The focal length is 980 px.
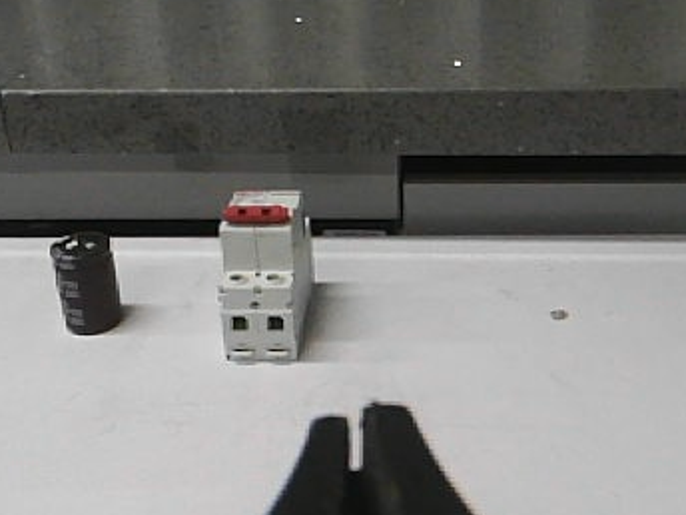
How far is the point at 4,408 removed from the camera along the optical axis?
46.0 centimetres

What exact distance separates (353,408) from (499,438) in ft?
0.220

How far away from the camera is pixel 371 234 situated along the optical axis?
600mm

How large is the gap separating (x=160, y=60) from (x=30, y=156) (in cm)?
9.8

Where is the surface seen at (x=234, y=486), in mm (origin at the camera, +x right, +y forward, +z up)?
(-44, 406, -93)

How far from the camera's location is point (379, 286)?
0.545m

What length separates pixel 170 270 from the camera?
57.0cm

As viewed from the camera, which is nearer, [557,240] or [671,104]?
[671,104]

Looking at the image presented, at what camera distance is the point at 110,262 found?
1.665 feet

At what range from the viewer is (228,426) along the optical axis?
0.442 metres

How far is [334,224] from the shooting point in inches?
24.10

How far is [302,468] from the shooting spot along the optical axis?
9.7 centimetres

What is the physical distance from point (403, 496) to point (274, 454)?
338 mm

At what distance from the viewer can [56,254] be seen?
497 mm

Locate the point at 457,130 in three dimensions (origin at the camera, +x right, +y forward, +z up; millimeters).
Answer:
(64, 547, 71)

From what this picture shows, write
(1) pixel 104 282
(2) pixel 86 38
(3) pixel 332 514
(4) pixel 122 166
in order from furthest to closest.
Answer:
(2) pixel 86 38 > (4) pixel 122 166 > (1) pixel 104 282 > (3) pixel 332 514

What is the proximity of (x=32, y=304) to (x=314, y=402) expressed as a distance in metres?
0.184

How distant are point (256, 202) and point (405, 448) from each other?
393 mm

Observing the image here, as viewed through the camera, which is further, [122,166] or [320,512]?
[122,166]

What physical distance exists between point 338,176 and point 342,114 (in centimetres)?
5.4

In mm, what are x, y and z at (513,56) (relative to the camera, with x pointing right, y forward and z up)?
(103, 586, 121)

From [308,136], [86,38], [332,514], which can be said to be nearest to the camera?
[332,514]

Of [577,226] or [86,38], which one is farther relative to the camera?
[86,38]
